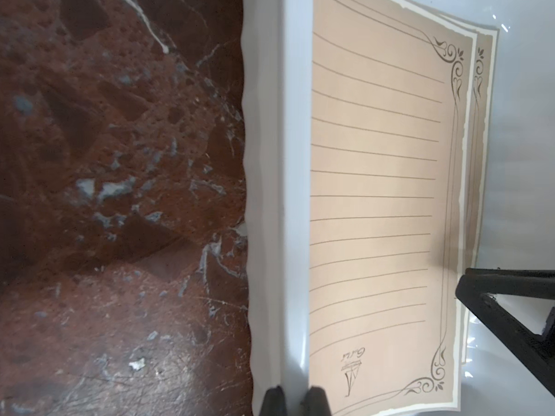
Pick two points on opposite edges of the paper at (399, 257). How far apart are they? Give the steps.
Real size ≈ 25.7 cm
Opposite edges: (396, 413), (405, 0)
Size in the image = √((405 - 396)² + (413 - 0)²) = 413 px
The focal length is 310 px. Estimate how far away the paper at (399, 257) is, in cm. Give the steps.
Depth = focal length · real size / size in the image = 310 · 25.7 / 413 = 19.3 cm
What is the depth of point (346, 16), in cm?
15.8
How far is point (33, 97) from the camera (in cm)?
10.4
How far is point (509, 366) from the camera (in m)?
0.259
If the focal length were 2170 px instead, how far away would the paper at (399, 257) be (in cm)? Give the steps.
Depth = focal length · real size / size in the image = 2170 · 25.7 / 413 = 135.0 cm
